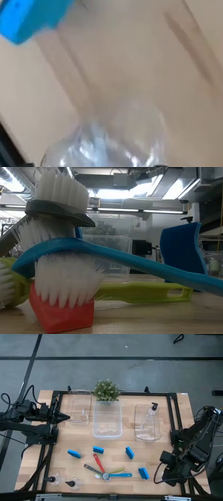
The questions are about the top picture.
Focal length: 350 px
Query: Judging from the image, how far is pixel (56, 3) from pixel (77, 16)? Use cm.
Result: I'd say 5.0 centimeters.
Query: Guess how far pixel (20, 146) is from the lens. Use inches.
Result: Around 12.3 inches.
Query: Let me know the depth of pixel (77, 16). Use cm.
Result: The depth is 28.8 centimeters.
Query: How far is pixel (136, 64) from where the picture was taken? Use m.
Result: 0.288 meters from the camera.
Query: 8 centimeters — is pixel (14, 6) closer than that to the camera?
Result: no
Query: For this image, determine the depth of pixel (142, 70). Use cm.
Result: Roughly 28.8 centimeters from the viewpoint.
